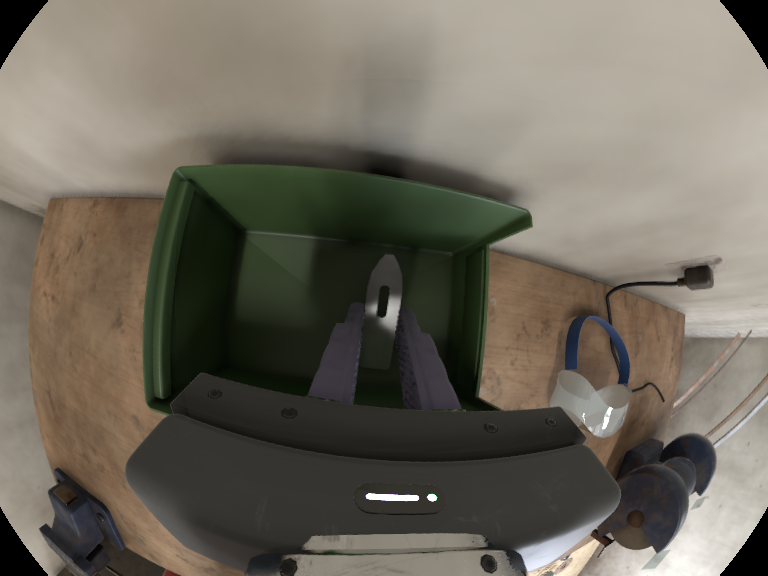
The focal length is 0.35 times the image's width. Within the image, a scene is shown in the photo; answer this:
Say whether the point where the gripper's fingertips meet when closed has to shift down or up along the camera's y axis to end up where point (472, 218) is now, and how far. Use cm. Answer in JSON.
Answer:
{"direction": "up", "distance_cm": 7.4}

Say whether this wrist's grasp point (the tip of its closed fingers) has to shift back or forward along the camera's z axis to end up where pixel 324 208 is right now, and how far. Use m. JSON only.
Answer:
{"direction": "back", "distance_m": 0.023}

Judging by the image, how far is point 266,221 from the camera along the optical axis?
0.214m

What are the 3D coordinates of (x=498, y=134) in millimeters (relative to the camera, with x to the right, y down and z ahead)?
(57, -76, 109)

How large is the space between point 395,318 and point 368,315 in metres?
0.021

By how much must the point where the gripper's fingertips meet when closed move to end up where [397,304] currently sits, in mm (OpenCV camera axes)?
(13, -12, -5)

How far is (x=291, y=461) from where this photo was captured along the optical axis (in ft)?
0.158

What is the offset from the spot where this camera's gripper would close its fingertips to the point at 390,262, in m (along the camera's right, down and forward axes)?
(0.007, -0.044, -0.013)

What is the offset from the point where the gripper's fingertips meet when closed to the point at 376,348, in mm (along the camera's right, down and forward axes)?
(-3, 24, 4)

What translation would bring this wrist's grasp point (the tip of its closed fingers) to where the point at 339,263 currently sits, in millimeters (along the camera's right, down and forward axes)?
(-40, -48, 45)

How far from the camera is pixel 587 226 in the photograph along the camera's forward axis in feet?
0.578

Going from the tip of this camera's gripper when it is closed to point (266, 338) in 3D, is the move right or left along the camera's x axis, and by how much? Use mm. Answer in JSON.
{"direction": "left", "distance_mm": 109}

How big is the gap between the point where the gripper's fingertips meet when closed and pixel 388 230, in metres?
0.076

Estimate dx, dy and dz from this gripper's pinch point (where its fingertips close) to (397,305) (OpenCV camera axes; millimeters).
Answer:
(13, -12, -5)

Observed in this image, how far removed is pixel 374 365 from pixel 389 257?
9.0 cm

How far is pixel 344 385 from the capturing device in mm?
100

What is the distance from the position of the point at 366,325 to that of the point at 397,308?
28 mm

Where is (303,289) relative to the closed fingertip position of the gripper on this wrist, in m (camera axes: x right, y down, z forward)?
(-0.073, -0.024, 0.037)

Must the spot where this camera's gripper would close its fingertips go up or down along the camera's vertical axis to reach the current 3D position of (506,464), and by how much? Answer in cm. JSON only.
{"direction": "down", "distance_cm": 2.0}

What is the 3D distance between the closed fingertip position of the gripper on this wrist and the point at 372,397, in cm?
6.5
